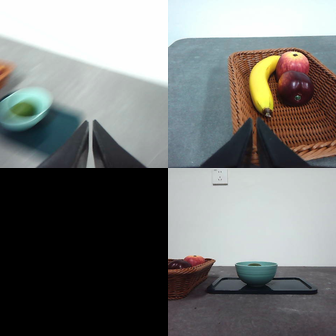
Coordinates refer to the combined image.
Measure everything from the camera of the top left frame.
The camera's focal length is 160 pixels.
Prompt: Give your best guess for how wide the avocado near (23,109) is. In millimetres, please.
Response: The avocado near (23,109): about 41 millimetres.

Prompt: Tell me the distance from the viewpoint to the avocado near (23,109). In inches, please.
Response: 17.1 inches from the camera.

